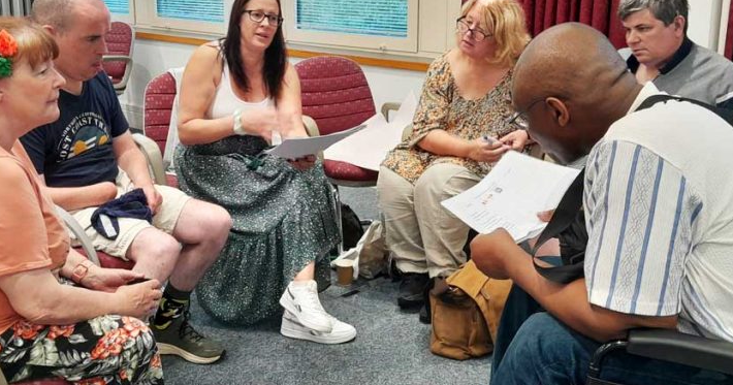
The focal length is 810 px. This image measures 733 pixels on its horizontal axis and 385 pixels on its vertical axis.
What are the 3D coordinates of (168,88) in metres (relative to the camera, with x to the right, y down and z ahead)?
(-0.78, -0.41, 3.19)

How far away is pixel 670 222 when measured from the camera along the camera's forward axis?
1.21 metres

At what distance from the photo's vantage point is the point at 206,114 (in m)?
2.79

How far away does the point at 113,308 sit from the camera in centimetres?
170

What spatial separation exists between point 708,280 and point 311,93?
2545 millimetres

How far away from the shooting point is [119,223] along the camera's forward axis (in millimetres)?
2259

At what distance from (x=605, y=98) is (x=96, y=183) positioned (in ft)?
5.16

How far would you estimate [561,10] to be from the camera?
369 cm

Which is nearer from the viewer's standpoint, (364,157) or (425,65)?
(364,157)

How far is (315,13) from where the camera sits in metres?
5.01

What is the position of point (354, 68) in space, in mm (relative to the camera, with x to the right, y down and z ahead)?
(-55, -573, 3743)

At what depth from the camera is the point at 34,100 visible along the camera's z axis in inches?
63.0

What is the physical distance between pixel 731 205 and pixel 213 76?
1926 mm

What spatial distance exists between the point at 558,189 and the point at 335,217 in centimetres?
105

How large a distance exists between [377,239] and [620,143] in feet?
6.56

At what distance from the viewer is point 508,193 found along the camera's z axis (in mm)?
2263

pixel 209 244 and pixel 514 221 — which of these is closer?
pixel 514 221

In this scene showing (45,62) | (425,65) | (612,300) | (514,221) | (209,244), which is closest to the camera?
(612,300)

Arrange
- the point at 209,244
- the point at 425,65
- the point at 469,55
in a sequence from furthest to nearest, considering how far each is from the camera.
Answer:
the point at 425,65, the point at 469,55, the point at 209,244

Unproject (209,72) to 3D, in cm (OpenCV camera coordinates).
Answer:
(-54, -41, 276)

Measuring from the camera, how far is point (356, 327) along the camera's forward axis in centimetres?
281

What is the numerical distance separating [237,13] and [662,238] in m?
1.93

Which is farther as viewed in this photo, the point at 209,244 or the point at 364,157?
the point at 364,157
